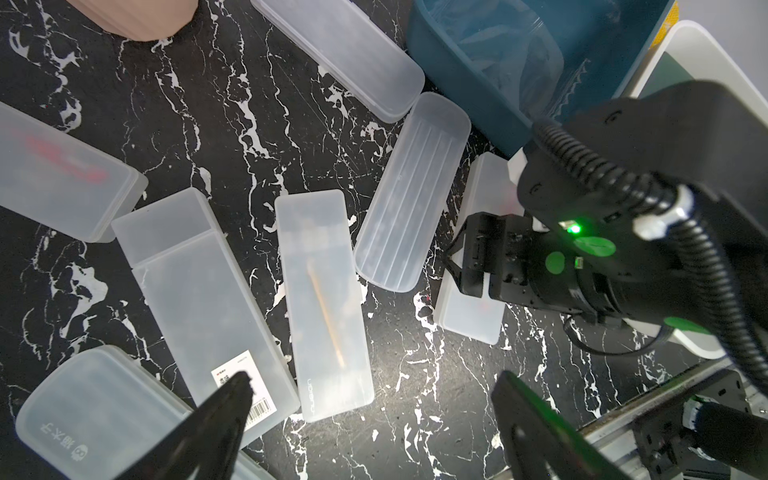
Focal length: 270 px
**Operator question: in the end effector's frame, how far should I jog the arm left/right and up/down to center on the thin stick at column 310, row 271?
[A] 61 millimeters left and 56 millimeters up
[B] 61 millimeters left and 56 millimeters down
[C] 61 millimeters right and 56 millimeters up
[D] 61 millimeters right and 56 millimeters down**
[B] 61 millimeters left and 56 millimeters down

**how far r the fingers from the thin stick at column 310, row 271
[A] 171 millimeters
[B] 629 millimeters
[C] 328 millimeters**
[A] 171 millimeters

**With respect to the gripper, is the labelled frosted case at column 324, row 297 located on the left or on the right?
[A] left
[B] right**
[A] left

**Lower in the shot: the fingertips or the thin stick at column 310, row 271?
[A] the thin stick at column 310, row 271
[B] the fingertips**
[B] the fingertips

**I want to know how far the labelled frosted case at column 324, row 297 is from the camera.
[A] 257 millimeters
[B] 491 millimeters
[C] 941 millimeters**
[A] 257 millimeters

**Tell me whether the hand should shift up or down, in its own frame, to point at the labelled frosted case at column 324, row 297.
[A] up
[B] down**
[B] down

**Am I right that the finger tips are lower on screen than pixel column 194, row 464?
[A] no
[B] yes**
[A] no

